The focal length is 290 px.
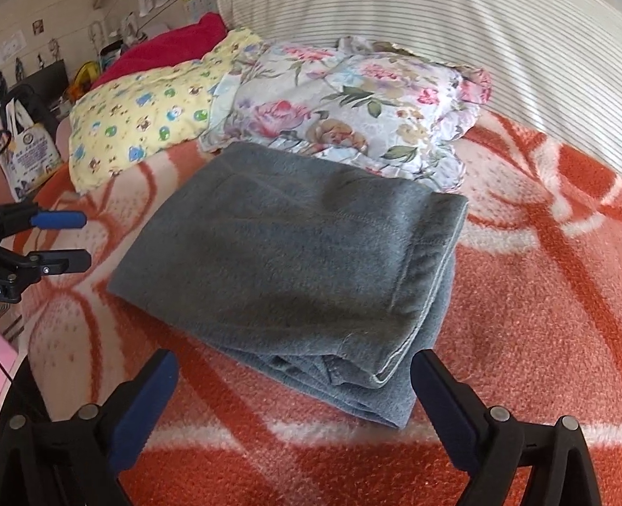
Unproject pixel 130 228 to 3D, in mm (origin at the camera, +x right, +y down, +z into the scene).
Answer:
(-270, -40, 380)

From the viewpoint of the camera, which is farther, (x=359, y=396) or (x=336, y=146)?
(x=336, y=146)

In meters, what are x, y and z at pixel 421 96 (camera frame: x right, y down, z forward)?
(0.161, -0.226, 0.357)

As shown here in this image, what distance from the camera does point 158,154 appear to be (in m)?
0.485

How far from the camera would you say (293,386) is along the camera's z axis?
0.662ft

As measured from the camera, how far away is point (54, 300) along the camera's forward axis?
0.952 ft

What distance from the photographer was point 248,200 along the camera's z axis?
0.284 metres

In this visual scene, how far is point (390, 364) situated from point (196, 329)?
13.8cm

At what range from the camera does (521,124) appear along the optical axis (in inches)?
13.57

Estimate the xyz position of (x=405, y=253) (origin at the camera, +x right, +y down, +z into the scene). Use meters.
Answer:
(0.070, 0.000, 0.208)

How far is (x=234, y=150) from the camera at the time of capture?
350 mm

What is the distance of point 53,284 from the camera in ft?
1.031

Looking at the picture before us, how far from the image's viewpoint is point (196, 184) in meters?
0.327

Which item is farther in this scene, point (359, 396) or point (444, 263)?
point (444, 263)

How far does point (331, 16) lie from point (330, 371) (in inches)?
23.39

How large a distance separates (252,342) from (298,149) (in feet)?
1.063

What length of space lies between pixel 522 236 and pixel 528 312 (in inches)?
4.18

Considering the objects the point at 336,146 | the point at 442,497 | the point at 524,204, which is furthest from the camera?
the point at 336,146

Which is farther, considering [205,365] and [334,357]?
[205,365]

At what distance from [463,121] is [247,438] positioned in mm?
480

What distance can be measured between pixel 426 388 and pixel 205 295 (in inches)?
7.14

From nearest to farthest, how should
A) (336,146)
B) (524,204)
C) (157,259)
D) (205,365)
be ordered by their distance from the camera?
(205,365) → (157,259) → (524,204) → (336,146)

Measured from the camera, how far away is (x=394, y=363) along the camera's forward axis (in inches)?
6.38
